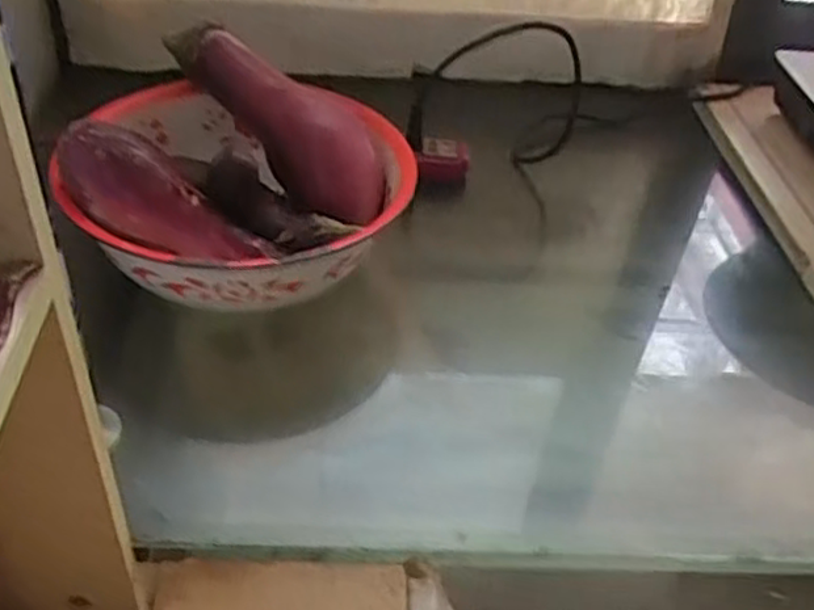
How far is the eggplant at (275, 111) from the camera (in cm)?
73.0
